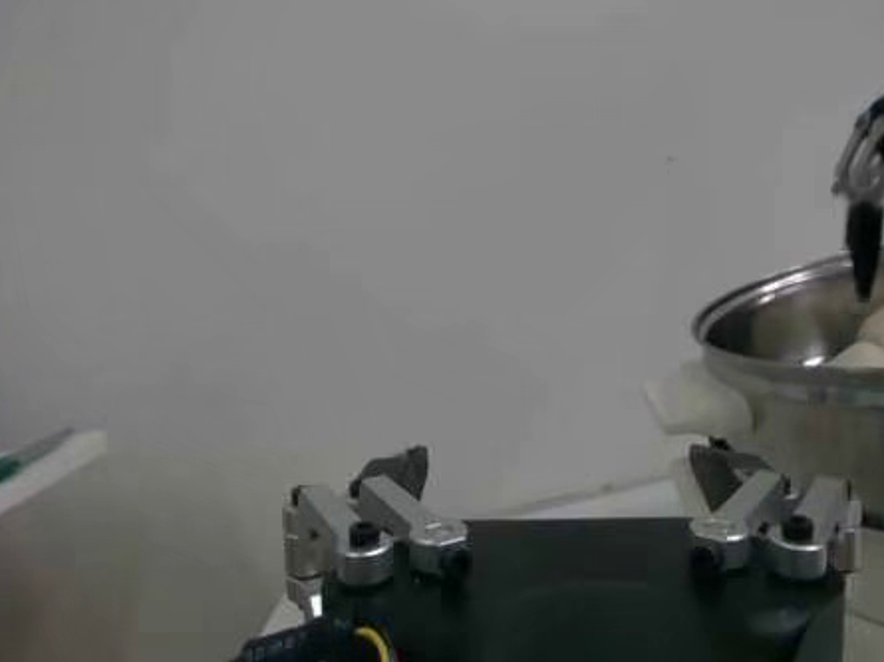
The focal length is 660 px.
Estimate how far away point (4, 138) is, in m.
0.647
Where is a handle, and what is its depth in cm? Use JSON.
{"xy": [700, 406], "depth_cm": 34.2}
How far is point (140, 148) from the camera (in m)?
0.648
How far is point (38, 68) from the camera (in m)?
0.636
